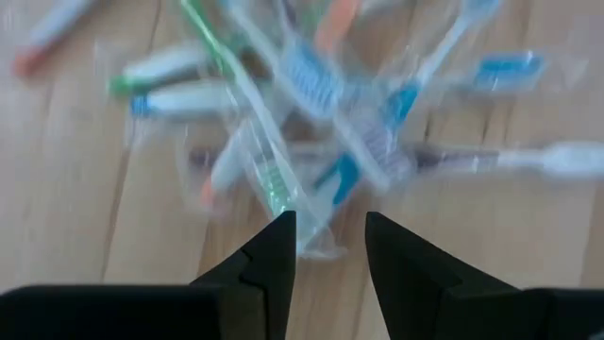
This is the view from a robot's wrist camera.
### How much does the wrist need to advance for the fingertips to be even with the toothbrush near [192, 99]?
4.7 cm

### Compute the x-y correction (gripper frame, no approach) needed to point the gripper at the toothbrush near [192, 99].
6.1 cm to the left and 3.7 cm up

